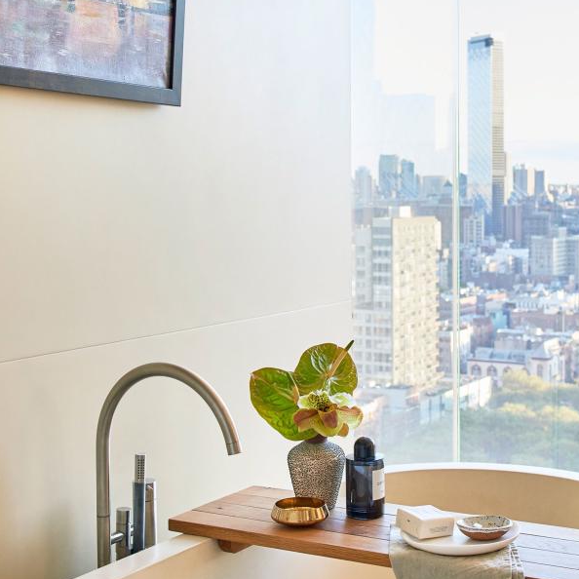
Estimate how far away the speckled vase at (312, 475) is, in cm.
203.9
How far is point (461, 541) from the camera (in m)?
1.788
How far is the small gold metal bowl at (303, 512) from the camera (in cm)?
196.2
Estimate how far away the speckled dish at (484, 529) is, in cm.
183.0
